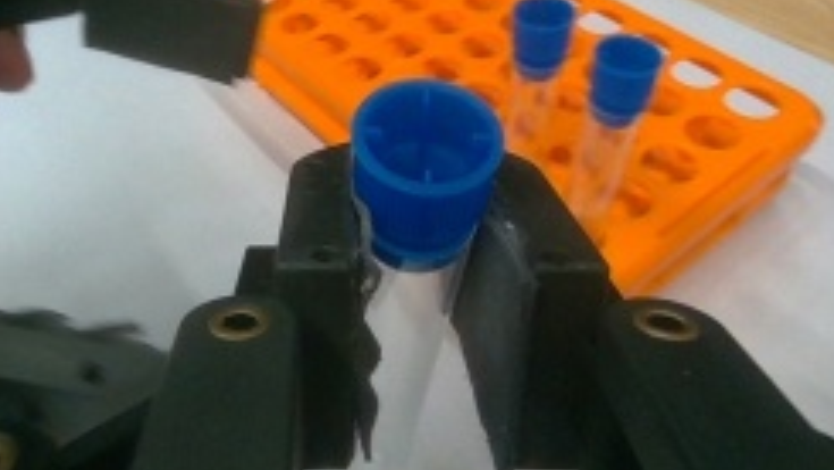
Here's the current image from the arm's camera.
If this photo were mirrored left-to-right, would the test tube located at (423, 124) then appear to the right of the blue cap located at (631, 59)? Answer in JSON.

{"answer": "yes"}

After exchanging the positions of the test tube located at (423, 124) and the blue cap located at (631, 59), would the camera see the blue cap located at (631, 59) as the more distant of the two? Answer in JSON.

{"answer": "no"}

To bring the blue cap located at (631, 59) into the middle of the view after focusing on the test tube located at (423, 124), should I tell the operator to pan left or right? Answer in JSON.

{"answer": "right"}

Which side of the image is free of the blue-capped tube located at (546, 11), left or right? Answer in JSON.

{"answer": "left"}

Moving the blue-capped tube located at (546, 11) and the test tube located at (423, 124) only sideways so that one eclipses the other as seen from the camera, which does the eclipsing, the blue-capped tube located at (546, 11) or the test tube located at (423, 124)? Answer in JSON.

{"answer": "the test tube"}

